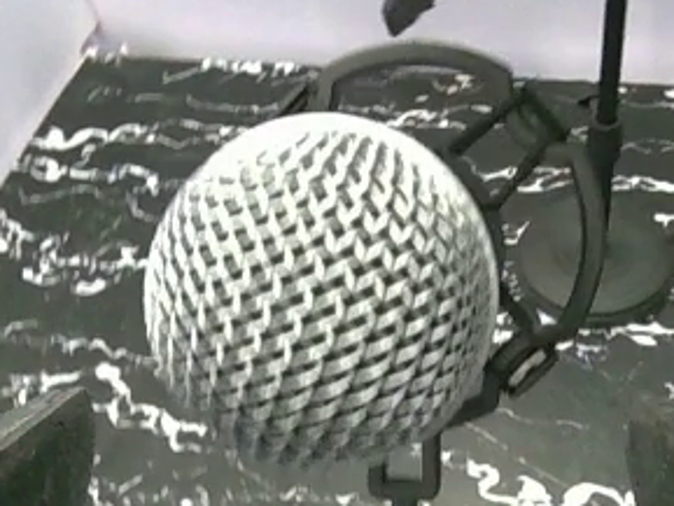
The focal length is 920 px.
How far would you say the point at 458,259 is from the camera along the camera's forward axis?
123mm

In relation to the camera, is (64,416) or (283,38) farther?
(283,38)

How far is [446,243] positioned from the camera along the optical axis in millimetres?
122

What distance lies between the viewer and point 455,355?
0.399 feet

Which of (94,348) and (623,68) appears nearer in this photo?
(94,348)

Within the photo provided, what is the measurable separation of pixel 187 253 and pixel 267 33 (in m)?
0.81

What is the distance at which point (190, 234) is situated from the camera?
0.402 feet

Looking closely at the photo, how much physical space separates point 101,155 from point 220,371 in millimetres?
751

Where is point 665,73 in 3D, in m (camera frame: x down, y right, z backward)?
(-0.154, 0.283, -0.783)

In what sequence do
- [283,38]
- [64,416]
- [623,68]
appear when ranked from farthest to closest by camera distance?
[283,38] > [623,68] > [64,416]

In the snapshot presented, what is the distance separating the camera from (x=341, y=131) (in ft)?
0.41

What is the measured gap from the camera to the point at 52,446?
5.21 inches

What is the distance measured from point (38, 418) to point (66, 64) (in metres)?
0.85

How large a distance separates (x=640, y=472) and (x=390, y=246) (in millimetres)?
58

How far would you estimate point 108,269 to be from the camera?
74.6 centimetres

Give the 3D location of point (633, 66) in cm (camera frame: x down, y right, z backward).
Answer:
(-16.1, 25.6, -78.8)

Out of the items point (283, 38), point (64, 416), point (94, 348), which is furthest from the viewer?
point (283, 38)

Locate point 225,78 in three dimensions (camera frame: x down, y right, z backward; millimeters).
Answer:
(-165, -105, -881)

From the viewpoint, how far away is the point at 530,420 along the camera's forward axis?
595 millimetres

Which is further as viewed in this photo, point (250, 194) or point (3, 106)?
point (3, 106)

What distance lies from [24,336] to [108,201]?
0.15 m

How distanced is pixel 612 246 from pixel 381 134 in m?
0.56

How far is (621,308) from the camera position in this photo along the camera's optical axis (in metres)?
0.63
